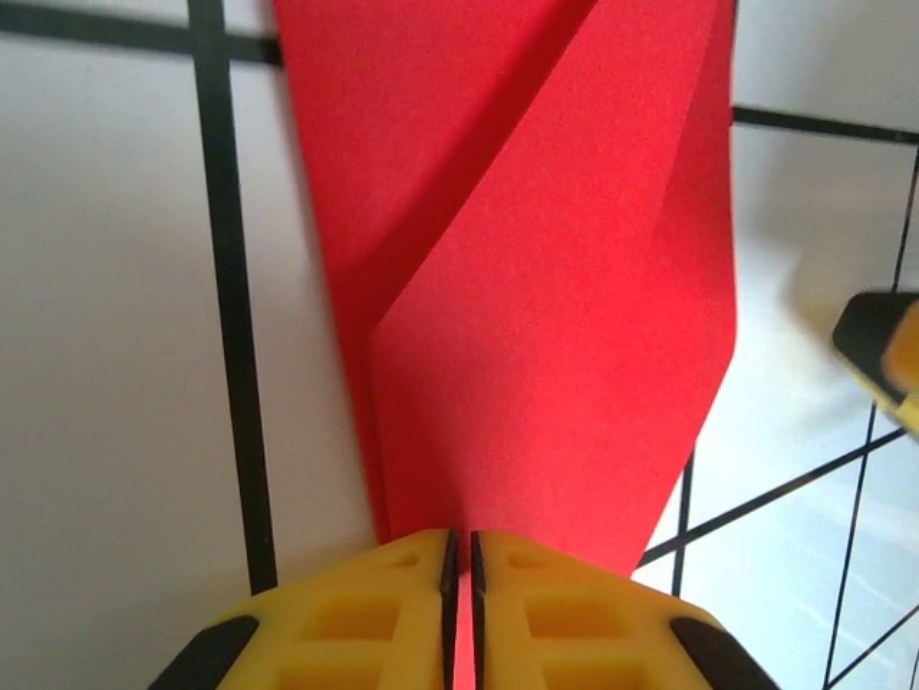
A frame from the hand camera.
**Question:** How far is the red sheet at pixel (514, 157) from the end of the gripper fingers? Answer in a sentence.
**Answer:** The distance from the fingertips to the red sheet at pixel (514, 157) is 6.4 cm.

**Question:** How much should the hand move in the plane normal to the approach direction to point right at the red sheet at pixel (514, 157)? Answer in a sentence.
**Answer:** The in-plane displacement from the gripper axis to the red sheet at pixel (514, 157) amounts to 0.7 cm to the right and 6.0 cm up.

